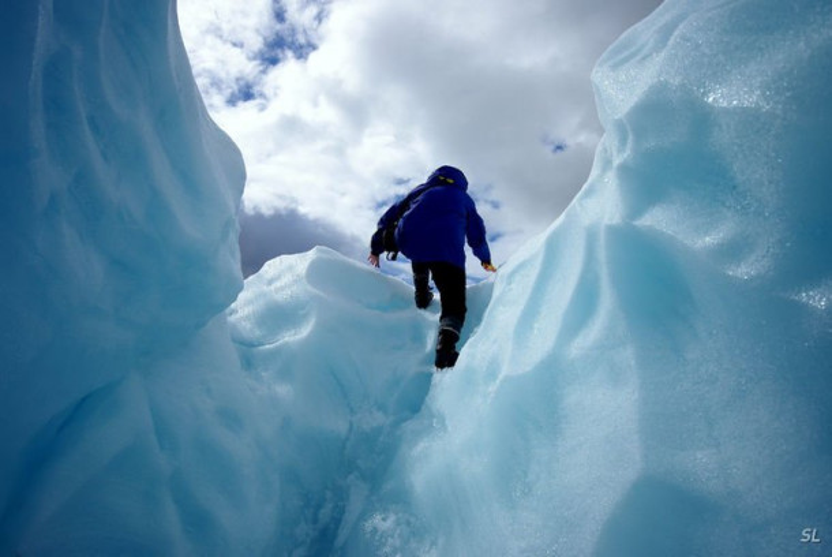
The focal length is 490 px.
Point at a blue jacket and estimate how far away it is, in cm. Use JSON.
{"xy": [438, 221], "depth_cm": 397.9}
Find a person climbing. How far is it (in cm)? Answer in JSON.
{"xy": [435, 247], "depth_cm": 390.0}
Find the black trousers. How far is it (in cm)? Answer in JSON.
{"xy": [446, 290], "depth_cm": 383.2}
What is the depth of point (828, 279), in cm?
175.4
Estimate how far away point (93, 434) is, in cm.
214.3
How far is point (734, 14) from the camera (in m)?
2.070
